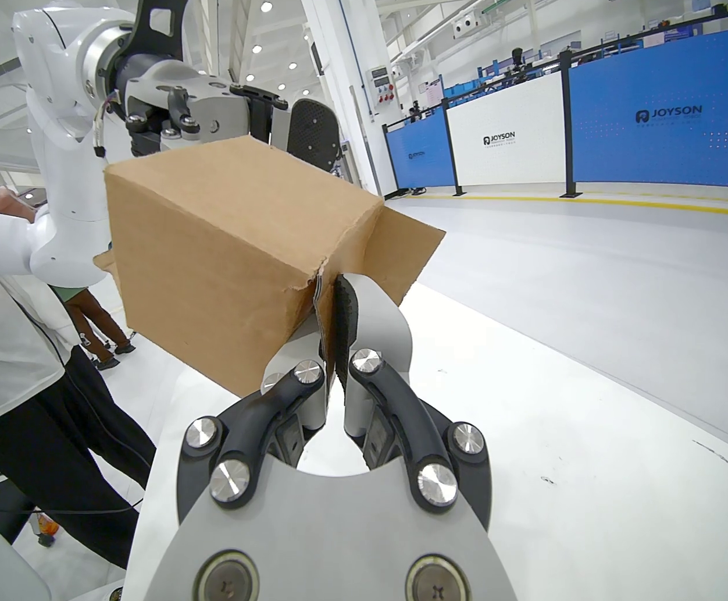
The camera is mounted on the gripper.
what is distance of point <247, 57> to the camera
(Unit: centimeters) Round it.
Maybe 457 centimeters.
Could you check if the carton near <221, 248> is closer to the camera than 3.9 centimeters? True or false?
False.
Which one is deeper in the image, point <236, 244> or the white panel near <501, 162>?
The white panel near <501, 162> is more distant.
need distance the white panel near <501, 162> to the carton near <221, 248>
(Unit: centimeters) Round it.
I get 370 centimeters.
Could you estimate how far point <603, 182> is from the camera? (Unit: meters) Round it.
I'd say 2.48 meters.
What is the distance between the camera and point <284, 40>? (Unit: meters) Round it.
Somewhere near 4.55 meters.
